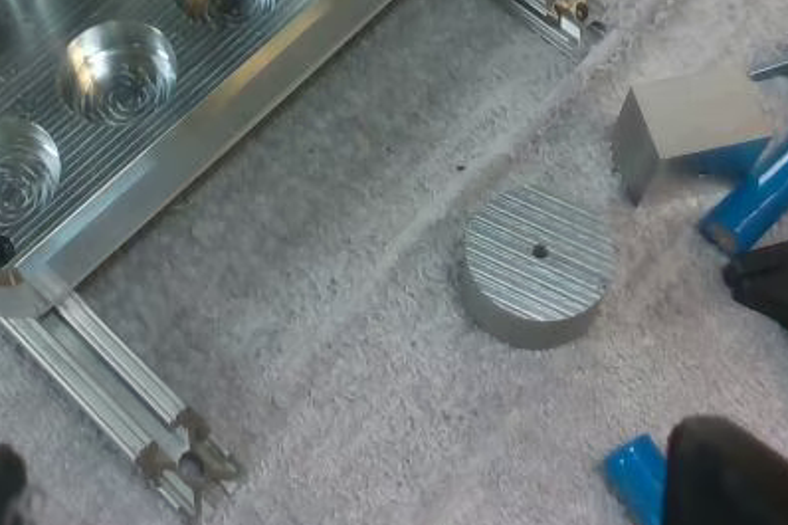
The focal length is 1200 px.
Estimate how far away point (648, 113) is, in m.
0.41
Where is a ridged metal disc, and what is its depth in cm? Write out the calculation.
Position in the image: (537, 276)
Edges: (502, 340), (561, 199)
Size in the image = √((561 - 502)² + (340 - 199)²) = 153 px
Actual size ≈ 5.2 cm
Depth = focal length × actual size / size in the image = 1200 × 5.2 / 153 = 40.8 cm
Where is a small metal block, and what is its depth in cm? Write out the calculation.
Position in the image: (695, 121)
Edges: (612, 150), (762, 112)
Size in the image = √((762 - 612)² + (150 - 112)²) = 155 px
Actual size ≈ 5.3 cm
Depth = focal length × actual size / size in the image = 1200 × 5.3 / 155 = 41.0 cm
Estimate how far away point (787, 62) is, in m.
0.46
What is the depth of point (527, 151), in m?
0.45
